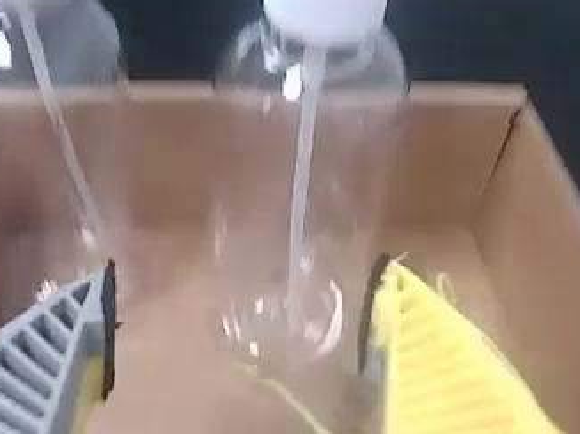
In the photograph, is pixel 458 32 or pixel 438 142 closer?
pixel 438 142

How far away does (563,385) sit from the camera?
0.719 ft

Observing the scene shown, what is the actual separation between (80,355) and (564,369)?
150 mm

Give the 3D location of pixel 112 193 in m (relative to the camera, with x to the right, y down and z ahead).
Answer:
(-0.044, -0.006, 0.197)

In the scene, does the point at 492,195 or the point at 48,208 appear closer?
the point at 48,208

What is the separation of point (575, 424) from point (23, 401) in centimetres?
15.7

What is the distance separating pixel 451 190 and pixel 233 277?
0.244 ft

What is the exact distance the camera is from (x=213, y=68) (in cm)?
32.2

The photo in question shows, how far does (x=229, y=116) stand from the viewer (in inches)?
6.81

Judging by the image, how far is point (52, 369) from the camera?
105 millimetres

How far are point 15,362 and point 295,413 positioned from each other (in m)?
0.13

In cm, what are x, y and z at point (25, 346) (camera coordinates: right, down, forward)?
(-3.6, 1.8, 10.8)

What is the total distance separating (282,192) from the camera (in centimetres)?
18.4

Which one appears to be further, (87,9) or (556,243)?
(556,243)

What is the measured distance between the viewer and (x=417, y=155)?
241mm

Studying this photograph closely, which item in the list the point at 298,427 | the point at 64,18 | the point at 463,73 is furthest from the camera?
the point at 463,73

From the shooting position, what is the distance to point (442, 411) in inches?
4.03

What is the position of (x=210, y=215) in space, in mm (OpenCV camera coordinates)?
(-25, 0, 250)

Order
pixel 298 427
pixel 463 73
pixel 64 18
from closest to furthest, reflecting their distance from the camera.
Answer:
pixel 64 18 < pixel 298 427 < pixel 463 73

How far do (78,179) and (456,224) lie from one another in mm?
132

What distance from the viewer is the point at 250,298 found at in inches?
9.01

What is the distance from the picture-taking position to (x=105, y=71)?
164 millimetres
